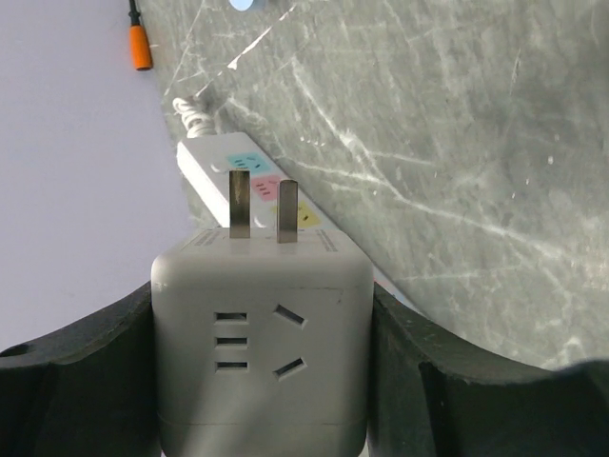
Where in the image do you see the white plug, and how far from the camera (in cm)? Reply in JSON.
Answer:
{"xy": [262, 352], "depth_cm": 10.0}

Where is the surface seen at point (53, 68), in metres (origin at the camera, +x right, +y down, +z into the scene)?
(-0.370, -0.236, 0.587)

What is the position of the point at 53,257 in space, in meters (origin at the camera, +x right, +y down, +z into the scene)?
(-0.369, 0.043, 0.587)

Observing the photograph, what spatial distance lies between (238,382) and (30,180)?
2.007ft

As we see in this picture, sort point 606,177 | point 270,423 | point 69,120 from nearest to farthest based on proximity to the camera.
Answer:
point 270,423 < point 606,177 < point 69,120

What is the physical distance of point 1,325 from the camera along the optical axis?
21.66 inches

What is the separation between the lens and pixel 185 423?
10.3cm

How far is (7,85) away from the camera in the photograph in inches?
21.88

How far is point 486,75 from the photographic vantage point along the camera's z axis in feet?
0.707

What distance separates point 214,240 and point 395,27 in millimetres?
201

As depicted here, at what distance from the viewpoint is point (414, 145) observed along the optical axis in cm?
26.7

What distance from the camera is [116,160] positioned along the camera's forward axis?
63.5 centimetres

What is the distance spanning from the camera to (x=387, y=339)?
100mm

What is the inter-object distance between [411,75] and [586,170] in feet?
0.368

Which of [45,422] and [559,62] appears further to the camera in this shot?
[559,62]

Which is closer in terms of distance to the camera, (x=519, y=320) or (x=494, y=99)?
(x=494, y=99)

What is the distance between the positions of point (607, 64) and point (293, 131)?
0.244 meters

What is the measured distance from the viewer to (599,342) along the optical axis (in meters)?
0.205
